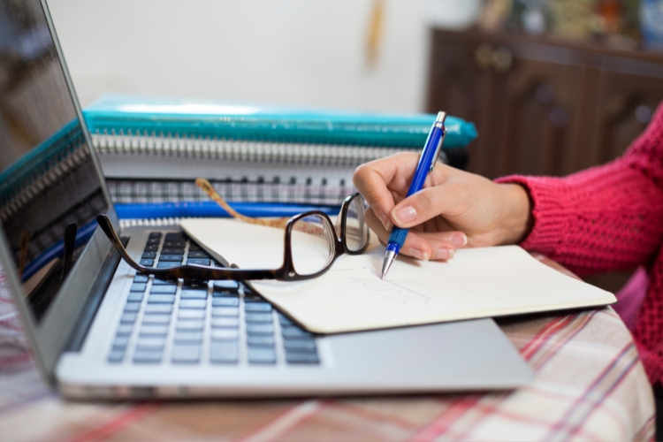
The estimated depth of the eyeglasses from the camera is 58.9 cm.
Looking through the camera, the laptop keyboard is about 47.5 cm away.
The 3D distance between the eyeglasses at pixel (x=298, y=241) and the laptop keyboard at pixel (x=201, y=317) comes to 12.7 cm.
